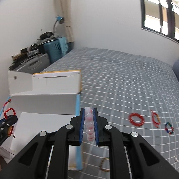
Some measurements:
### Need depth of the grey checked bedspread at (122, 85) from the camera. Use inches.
Around 21.2 inches.

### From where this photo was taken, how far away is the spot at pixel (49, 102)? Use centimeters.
Roughly 30.3 centimeters.

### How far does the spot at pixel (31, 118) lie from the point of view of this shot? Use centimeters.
I'd estimate 32.5 centimeters.

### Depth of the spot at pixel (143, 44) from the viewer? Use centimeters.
Looks like 84.3 centimeters.

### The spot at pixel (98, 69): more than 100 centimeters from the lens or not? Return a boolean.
False

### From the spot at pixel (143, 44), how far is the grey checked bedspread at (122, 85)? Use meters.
Estimated: 0.822 meters.

